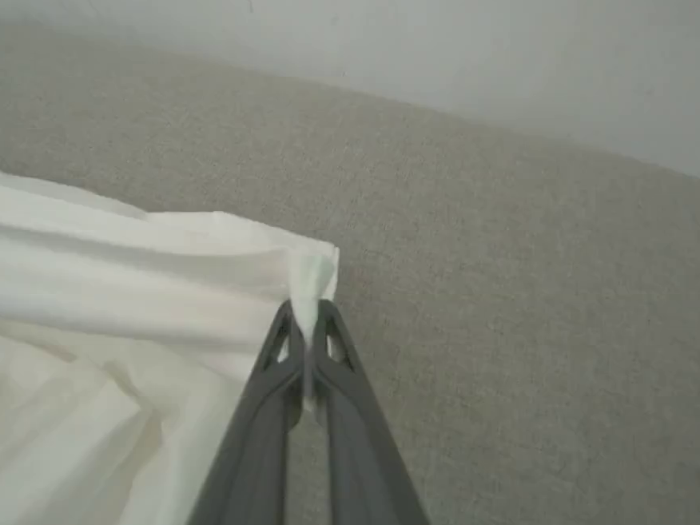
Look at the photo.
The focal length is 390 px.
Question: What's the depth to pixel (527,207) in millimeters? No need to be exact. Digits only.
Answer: 305

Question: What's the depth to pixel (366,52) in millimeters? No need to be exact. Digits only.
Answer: 493

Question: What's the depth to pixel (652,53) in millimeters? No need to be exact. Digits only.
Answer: 415

